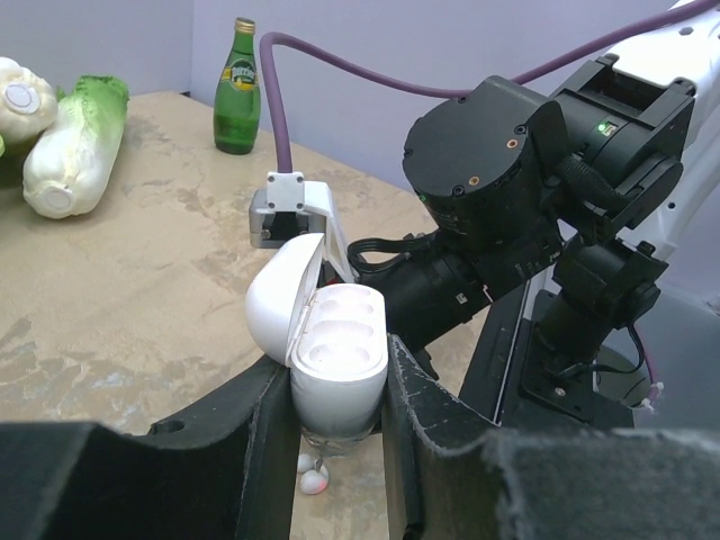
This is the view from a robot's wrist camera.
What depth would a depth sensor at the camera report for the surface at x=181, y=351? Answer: Around 36.0 cm
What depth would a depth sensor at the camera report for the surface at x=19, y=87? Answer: Around 41.5 cm
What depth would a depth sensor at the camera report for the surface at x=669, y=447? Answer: Around 3.3 cm
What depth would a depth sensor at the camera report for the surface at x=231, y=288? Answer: Around 43.7 cm
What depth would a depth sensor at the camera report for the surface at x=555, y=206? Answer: Around 23.7 cm
